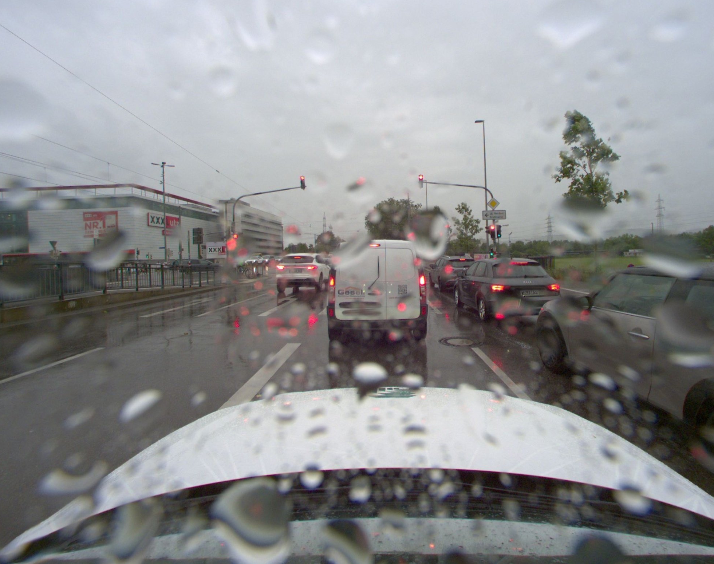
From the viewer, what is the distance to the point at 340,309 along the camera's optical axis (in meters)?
5.96

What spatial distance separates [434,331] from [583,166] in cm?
1519

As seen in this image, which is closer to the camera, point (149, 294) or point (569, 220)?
point (149, 294)

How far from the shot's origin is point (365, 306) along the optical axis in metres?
5.88

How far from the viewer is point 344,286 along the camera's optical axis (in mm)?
5985

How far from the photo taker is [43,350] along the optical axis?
9.41 m

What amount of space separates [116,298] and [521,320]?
38.5 ft

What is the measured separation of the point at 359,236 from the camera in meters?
5.92

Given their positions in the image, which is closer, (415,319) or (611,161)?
(415,319)

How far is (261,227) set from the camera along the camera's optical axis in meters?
14.2

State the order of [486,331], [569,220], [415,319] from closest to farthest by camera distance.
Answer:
[415,319], [486,331], [569,220]

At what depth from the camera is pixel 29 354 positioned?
909 centimetres

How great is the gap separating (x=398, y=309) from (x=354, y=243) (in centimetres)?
130

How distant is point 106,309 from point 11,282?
2.23m

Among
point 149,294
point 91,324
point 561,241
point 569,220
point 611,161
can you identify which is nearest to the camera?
point 91,324

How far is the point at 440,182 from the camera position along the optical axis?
74.3 ft

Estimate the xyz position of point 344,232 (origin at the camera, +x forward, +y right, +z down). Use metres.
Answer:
(5.91, -0.18, -0.82)

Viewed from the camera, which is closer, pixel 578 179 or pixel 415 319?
pixel 415 319

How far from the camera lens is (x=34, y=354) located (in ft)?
30.3

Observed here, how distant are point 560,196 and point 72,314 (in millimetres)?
23196

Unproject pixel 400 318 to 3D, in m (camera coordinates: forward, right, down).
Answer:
(5.85, 0.75, 0.58)

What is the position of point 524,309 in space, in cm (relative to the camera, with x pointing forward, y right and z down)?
(705, 346, 56)

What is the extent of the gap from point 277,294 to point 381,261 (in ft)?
31.3
